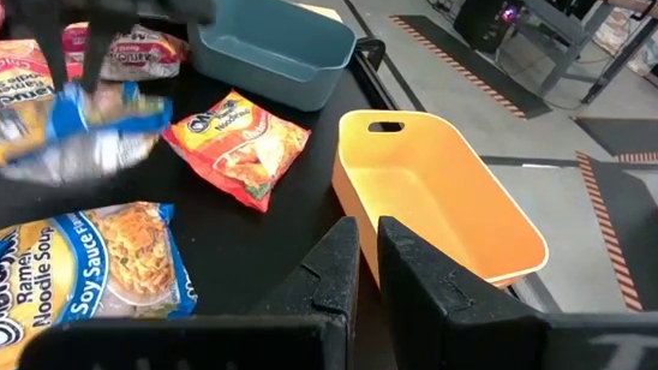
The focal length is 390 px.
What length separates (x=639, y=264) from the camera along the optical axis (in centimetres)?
185.5

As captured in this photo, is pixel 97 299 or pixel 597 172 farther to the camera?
pixel 597 172

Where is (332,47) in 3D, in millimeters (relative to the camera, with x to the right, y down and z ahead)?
(5, -200, 564)

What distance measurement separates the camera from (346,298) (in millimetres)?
65

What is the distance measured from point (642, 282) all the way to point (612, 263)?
144mm

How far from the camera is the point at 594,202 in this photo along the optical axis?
7.009 ft

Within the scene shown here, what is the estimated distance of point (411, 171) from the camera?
46.7 cm

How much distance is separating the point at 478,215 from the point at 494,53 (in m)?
3.29

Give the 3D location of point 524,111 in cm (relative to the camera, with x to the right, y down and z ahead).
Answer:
(135.8, -51.4, 266.6)

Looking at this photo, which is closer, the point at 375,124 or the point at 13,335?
the point at 13,335

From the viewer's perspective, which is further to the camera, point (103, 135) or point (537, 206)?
point (537, 206)

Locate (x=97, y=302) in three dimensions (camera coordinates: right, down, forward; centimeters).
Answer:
(-13.9, 7.0, 24.1)

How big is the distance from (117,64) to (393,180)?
0.33 metres

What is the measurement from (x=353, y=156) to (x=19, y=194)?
29.8 cm

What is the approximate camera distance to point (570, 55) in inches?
107.24

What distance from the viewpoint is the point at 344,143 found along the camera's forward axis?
41.0 cm

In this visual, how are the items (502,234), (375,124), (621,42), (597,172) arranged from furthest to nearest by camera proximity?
(621,42) → (597,172) → (375,124) → (502,234)

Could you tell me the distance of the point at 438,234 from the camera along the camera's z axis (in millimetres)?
415

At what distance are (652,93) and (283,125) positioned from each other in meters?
4.81

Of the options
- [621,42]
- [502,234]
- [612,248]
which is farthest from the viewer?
[621,42]

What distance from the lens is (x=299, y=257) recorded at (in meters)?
0.35

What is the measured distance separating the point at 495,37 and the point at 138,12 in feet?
11.13

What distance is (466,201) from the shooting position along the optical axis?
1.347 feet
